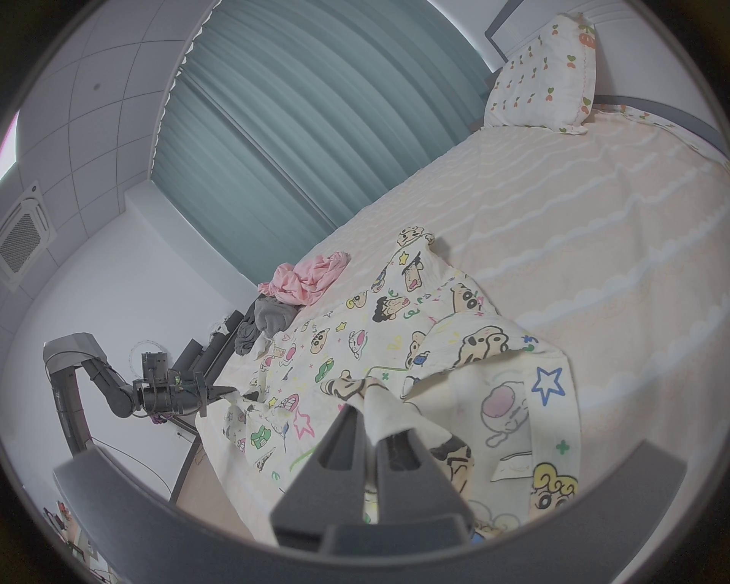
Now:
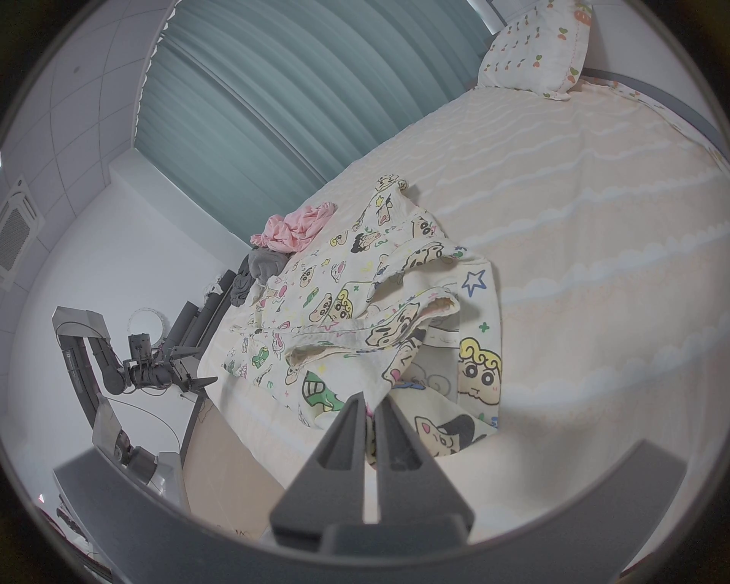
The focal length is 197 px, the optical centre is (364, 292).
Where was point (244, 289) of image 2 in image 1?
[249, 339]
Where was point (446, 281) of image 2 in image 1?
[508, 376]
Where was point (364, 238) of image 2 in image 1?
[388, 303]
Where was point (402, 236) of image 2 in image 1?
[440, 309]
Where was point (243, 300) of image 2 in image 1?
[247, 351]
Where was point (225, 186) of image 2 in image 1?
[237, 228]
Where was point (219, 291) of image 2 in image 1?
[225, 331]
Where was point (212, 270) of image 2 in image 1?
[219, 309]
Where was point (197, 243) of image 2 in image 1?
[206, 281]
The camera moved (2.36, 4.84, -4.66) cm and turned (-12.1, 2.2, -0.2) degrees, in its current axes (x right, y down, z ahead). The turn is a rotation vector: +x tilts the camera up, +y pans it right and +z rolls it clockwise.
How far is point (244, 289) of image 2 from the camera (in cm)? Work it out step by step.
Match in image 1: (249, 339)
Lens distortion: too large to triangulate
Estimated depth ~ 81.3 cm
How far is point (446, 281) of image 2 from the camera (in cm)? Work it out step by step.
Match in image 1: (508, 376)
Lens distortion: too large to triangulate
Estimated depth ~ 18.0 cm
